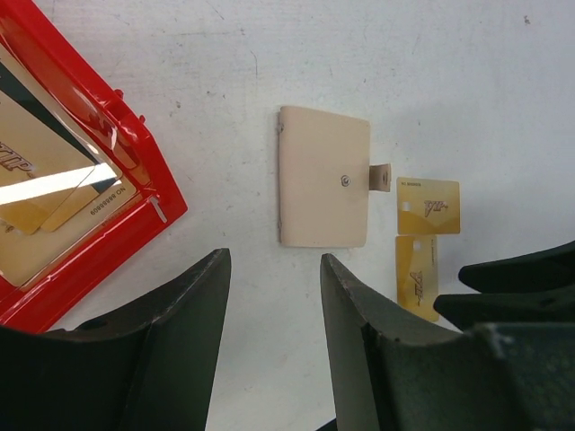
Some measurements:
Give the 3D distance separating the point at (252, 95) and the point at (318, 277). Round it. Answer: Roughly 0.15 metres in a straight line.
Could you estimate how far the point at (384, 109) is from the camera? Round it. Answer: The point at (384, 109) sits about 0.32 metres away.
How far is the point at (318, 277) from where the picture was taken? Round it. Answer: The depth is 0.29 metres.
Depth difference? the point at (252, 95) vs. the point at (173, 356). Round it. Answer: 0.18 metres behind.
